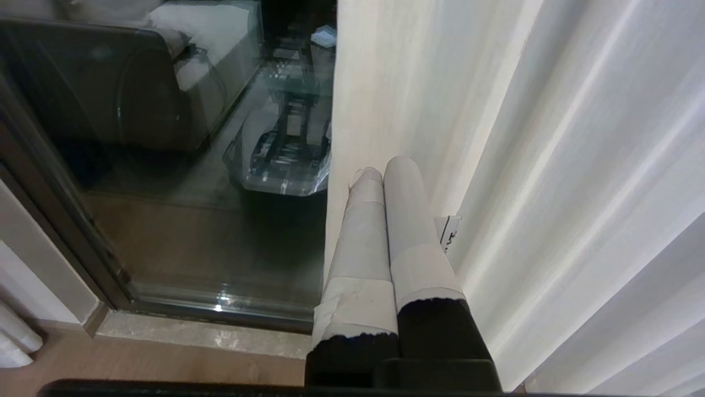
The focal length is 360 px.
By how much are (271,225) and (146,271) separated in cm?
50.3

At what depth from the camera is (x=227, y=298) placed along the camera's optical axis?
1.114 m

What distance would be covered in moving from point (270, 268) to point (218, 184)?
0.994 ft

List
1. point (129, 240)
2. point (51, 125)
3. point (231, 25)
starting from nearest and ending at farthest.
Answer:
point (231, 25) < point (51, 125) < point (129, 240)

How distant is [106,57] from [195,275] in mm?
638

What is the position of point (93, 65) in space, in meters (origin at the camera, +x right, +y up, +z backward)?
(-0.438, 0.230, -0.583)

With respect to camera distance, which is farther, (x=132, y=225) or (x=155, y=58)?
(x=132, y=225)

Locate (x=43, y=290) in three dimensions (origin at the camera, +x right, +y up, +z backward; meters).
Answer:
(-0.882, -0.246, -0.986)

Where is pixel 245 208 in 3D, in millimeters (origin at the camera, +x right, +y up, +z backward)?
(-246, -12, -793)

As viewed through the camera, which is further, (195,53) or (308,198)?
(308,198)

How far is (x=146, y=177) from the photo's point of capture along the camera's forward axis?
76.2 cm

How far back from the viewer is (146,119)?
0.652 meters

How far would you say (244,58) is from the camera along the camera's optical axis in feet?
1.760

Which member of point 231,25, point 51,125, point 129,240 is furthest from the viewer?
point 129,240

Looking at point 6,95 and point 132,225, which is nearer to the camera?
point 6,95

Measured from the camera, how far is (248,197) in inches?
30.07

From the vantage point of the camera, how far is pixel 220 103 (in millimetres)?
601

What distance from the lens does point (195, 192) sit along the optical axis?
30.37 inches

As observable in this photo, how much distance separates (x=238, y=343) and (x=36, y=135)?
0.762m

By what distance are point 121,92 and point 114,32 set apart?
0.114 m

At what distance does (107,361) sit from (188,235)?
0.563m

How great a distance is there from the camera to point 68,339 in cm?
111.8

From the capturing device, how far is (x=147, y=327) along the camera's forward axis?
44.91 inches
